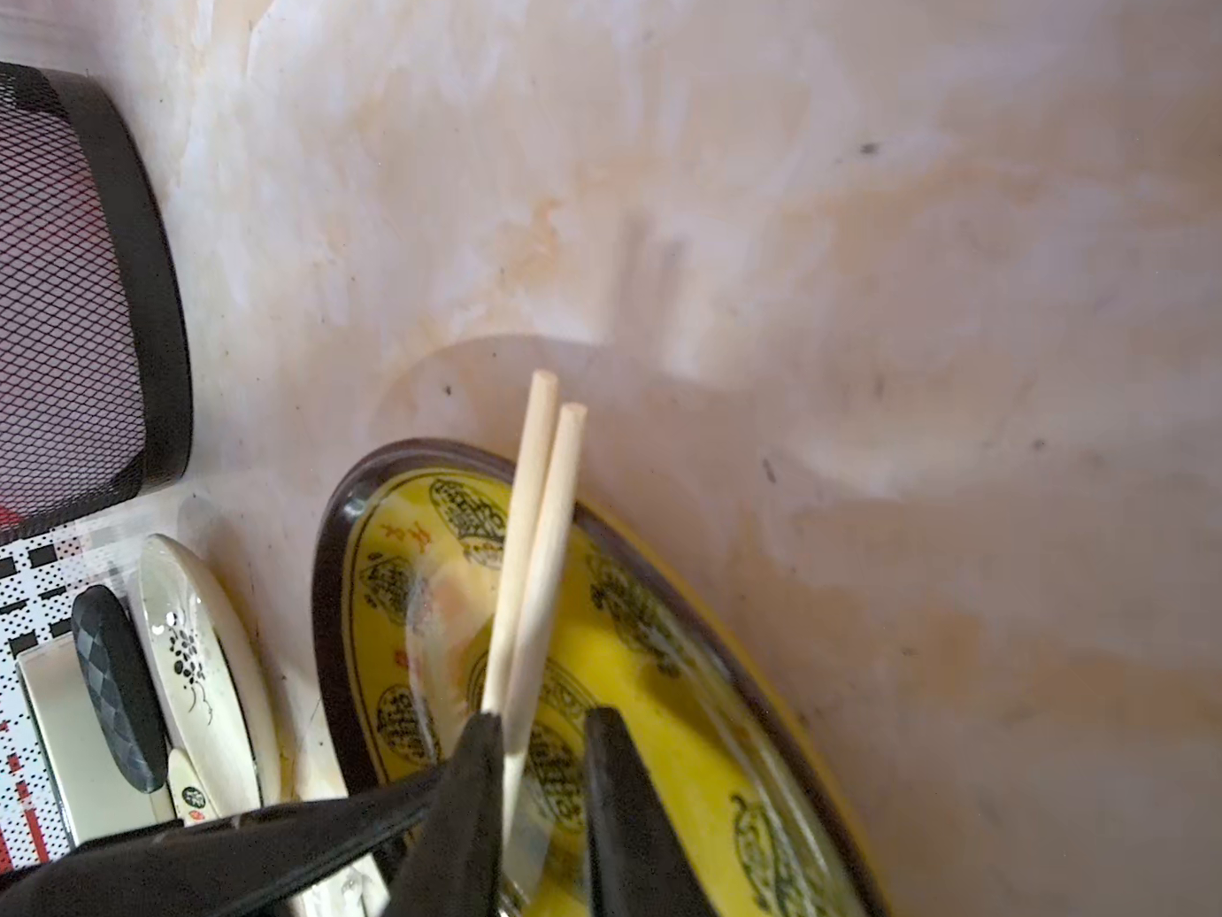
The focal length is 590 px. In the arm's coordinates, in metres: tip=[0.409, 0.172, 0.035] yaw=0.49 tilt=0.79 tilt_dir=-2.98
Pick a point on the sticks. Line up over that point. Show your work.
Sticks: at (531, 546)
Spot straight below the gripper: (615, 700)
Offset right in the picture ≈ -0.009 m
Offset up in the picture ≈ 0.031 m
Picture right, in the arm's axes = (cos(yaw), sin(yaw)) = (cos(0.49), sin(0.49)) = (0.882, 0.471)
Picture up, in the arm's axes = (-sin(yaw), cos(yaw)) = (-0.471, 0.882)
Move = offset right × picture right + offset up × picture up = -0.009 × (0.882, 0.471) + 0.031 × (-0.471, 0.882) = (-0.023, 0.023) m
Target = tip + move = (0.409, 0.172) + (-0.023, 0.023) = (0.386, 0.195) m
Distance to move = √((-0.023)² + 0.023²) = 0.033 m
Lined up to begin with (within 0.02 m)? 0.033 ≥ 0.02, so no
